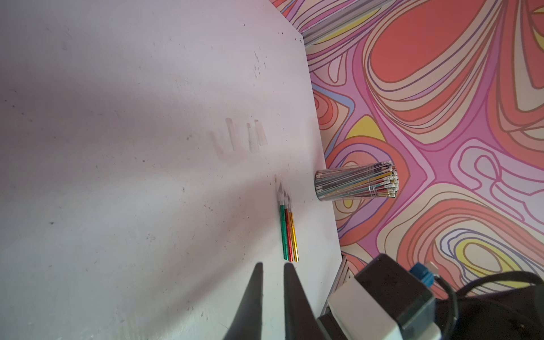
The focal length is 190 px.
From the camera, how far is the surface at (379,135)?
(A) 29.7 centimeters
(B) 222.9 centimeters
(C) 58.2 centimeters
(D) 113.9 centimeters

(C)

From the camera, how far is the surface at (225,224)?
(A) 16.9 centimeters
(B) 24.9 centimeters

(B)

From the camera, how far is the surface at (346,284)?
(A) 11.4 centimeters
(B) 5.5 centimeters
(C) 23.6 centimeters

(A)

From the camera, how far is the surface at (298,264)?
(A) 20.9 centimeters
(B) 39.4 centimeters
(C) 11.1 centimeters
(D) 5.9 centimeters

(B)

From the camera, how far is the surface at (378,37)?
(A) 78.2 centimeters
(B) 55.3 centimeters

(B)

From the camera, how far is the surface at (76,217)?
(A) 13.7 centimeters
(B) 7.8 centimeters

(A)

